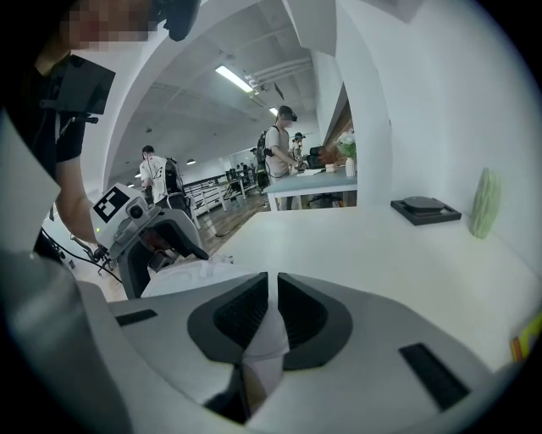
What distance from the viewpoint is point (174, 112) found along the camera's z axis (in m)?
2.39

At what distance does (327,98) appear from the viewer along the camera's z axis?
1.30 meters

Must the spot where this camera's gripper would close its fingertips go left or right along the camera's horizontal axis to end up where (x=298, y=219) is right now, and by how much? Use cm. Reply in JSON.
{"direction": "right", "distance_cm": 7.2}

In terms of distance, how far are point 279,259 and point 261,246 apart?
56mm

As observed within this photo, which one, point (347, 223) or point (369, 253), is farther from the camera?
point (347, 223)

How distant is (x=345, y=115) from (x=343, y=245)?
5.572ft

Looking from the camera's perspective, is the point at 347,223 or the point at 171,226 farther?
the point at 347,223

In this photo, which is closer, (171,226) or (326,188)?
(171,226)

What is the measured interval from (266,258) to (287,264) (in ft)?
0.13

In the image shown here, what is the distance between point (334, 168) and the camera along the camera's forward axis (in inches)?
41.42

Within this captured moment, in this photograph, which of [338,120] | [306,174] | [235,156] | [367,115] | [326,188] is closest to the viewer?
[367,115]

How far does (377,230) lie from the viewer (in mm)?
205

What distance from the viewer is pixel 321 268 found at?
168mm

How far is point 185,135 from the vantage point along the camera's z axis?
3.59 m

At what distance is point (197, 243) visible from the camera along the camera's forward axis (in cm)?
13.9

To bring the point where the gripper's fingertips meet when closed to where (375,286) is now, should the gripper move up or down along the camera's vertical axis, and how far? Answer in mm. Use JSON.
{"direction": "down", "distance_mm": 34}

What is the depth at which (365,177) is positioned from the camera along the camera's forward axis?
0.50 meters

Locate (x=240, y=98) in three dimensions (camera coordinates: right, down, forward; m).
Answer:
(-0.969, -3.341, 2.919)

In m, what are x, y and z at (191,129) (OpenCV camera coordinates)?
(-2.848, -2.948, 3.546)

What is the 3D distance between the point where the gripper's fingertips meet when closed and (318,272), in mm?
93

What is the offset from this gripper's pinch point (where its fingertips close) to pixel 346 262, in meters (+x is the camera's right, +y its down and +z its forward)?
(0.114, 0.018, 0.058)

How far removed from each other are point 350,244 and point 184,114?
15.571 ft

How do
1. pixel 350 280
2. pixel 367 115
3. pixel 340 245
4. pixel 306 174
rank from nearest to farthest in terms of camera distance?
1. pixel 350 280
2. pixel 340 245
3. pixel 367 115
4. pixel 306 174

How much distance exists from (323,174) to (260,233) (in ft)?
3.43

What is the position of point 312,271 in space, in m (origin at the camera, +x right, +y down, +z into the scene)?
(0.055, 0.081, 0.166)

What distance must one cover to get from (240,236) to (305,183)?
2.376 feet

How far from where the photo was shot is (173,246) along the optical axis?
164 millimetres
